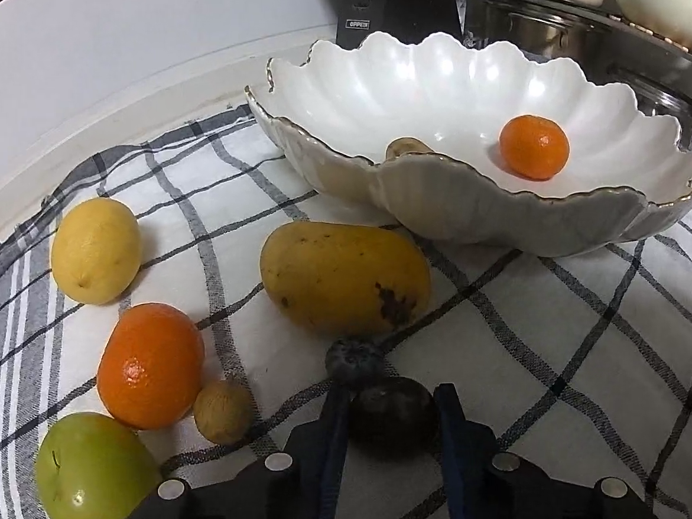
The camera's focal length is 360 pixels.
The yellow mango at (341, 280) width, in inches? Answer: 1.7
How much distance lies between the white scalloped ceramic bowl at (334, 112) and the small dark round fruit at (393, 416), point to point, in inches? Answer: 8.9
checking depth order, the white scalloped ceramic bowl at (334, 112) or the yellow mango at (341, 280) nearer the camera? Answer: yellow mango
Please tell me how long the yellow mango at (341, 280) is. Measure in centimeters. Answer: 6.7
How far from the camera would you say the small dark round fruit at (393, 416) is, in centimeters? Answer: 10.6
